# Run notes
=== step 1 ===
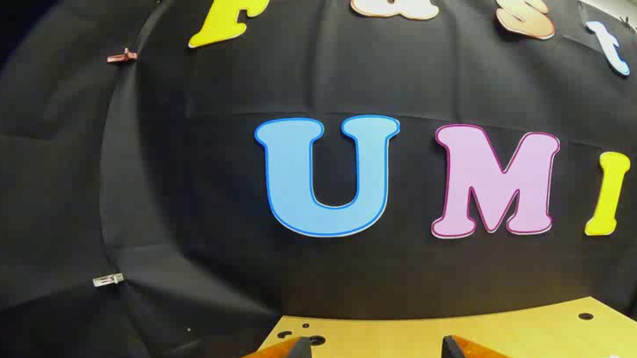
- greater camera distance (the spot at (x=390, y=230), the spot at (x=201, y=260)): The spot at (x=201, y=260)
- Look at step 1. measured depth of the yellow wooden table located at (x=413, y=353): 53.1 cm
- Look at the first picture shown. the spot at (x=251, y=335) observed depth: 73.6 cm
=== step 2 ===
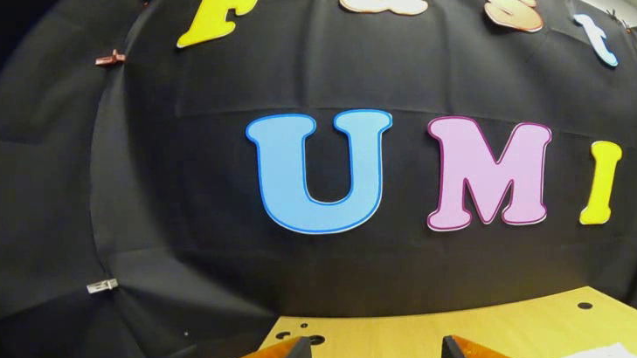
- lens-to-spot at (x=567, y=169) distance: 53.5 cm
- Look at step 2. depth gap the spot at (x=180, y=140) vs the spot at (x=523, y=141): 12.1 cm
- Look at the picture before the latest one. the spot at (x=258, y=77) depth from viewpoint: 63.6 cm
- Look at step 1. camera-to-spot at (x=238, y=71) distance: 64.3 cm
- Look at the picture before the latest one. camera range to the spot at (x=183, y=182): 70.4 cm
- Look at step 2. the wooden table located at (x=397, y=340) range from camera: 58.4 cm
